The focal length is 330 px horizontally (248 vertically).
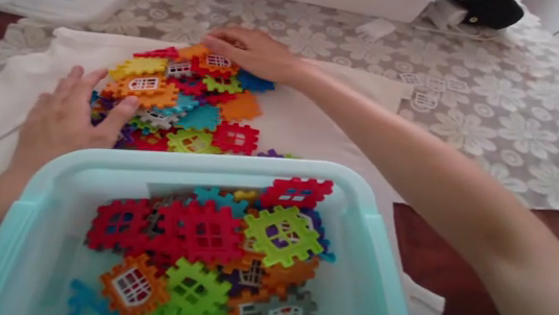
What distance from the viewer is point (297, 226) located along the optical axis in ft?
0.965

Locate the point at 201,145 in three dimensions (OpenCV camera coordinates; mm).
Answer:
(-88, -18, 372)

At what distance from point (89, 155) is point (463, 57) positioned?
2.027 feet

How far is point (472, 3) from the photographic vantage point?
1.752 ft

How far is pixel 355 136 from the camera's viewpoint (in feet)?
1.142

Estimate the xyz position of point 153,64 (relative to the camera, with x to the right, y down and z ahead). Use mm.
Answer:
(-154, -147, 370)

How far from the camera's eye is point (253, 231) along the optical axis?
27.7 cm

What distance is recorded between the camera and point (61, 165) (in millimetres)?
222

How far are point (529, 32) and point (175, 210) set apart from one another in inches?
32.43

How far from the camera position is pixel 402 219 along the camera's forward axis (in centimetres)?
40.3

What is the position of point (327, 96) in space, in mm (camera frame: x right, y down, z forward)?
(50, -86, 347)

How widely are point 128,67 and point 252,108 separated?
0.168m

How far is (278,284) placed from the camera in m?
0.311

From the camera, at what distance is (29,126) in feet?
1.007

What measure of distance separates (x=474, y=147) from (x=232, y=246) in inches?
14.88

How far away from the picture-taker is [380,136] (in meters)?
0.325
